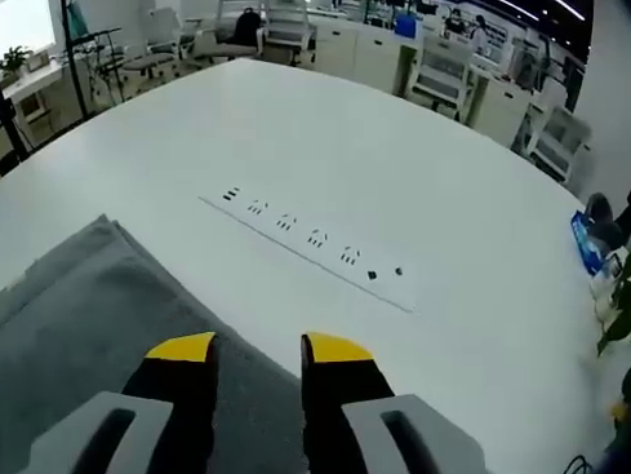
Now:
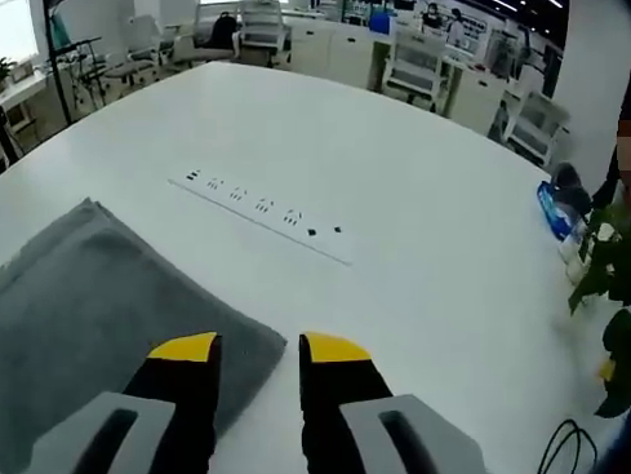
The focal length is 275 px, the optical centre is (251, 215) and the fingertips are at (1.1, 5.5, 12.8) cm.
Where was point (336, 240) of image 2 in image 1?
[394, 283]
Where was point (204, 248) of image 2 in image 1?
[244, 289]
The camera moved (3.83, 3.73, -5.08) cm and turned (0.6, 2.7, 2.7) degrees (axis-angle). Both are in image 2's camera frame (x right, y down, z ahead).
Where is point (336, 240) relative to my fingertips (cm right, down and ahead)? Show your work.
In image 1: (394, 283)
Lens distortion: too large to triangulate
Estimated depth ≈ 31.6 cm
Right of the camera ≈ 10.1 cm
Down from the camera ≈ 3.0 cm
From the fingertips = (right, down, depth) − fingertips = (10.1, 3.0, 31.6) − (1.1, 5.5, 12.8) = (9.0, -2.5, 18.8) cm
Between the fingers? no
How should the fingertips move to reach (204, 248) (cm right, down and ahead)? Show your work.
In image 1: (244, 289)
Lens distortion: small
Corrected for the turn = (244, 289) rotated by (-0.6, -2.7, -2.7) degrees = (235, 293)
Parallax in y = 293 − 248 = 45 px
Pixels from centre = 293 − 215 = 78 px
Depth = (focal length × move down − pixels from centre × move ahead) ÷ parallax = (275 × 3.73 − 78 × (-5.08)) ÷ 45 = (1025.75 − (-396.24)) ÷ 45 = 1421.99 ÷ 45 = 31.6 cm
Right of the camera = (x − centre x) × depth ÷ focal length = (204 − 251) × 31.6 ÷ 275 = -5.4 cm
Down from the camera = (y − centre y) × depth ÷ focal length = (248 − 215) × 31.6 ÷ 275 = 3.8 cm
From the fingertips = (right, down, depth) − fingertips = (-5.4, 3.8, 31.6) − (1.1, 5.5, 12.8) = (-6.5, -1.7, 18.8) cm
Between the fingers? no
